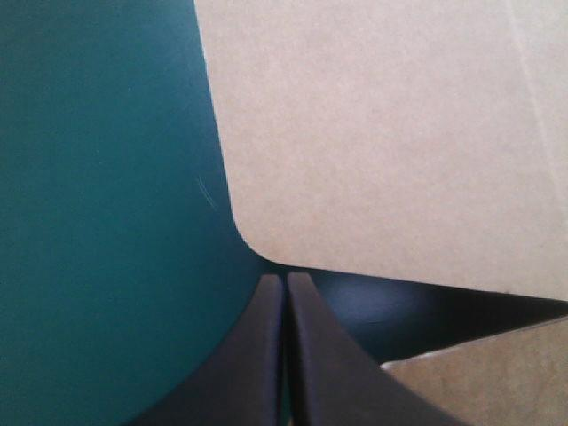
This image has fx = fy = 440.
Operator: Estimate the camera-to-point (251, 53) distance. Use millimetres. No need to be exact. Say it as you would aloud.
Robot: Two hundred twenty-three millimetres
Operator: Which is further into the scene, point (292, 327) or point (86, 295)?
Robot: Point (86, 295)
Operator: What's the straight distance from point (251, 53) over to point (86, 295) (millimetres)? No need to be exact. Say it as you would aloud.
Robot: One hundred forty-five millimetres
